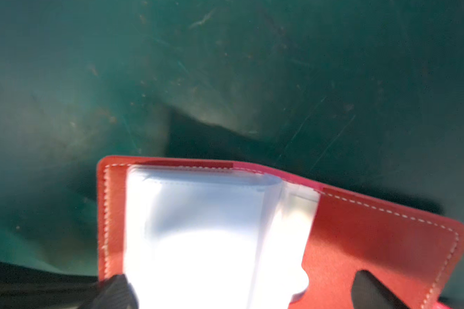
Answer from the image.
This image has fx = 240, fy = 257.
Estimate the straight-line distance from the gripper tips to the red card holder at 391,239.
A. 302 mm B. 74 mm C. 149 mm
B
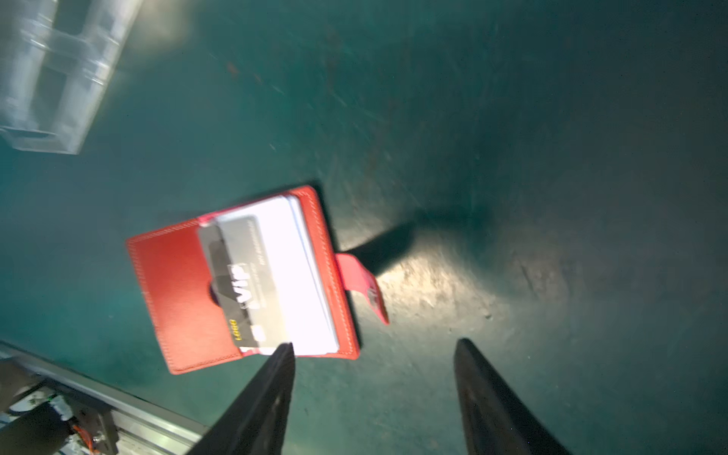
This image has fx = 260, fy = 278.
Estimate the straight-line distance from the gripper tips to the red card holder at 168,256.
A. 1477 mm B. 190 mm C. 746 mm D. 376 mm
B
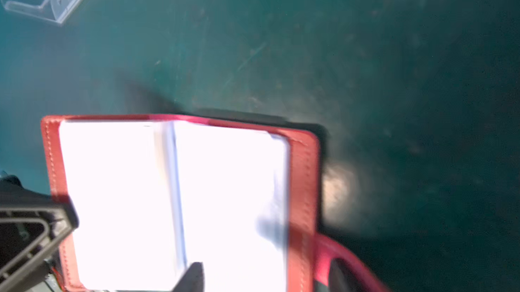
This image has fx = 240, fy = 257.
Estimate the straight-line distance from the gripper tips to the red card holder at 305,147.
A. 85 mm B. 53 mm
B
